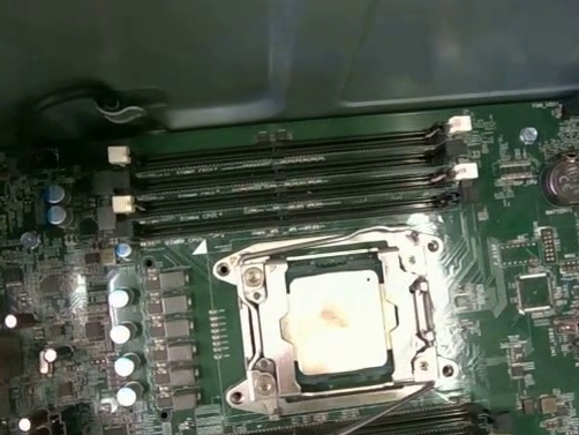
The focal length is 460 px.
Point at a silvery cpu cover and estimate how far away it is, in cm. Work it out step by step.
Location: (263, 327)
Edges: (242, 331), (433, 309)
Apparent span = √((433 − 242)² + (331 − 309)²) = 192 px
Physical span ≈ 8.3 cm
Depth = focal length × physical span / apparent span = 460 × 8.3 / 192 = 19.9 cm
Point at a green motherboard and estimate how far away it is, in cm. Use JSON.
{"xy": [565, 361], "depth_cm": 20.7}
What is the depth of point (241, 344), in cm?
19.9
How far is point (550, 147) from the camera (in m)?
0.21
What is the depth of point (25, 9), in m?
0.12
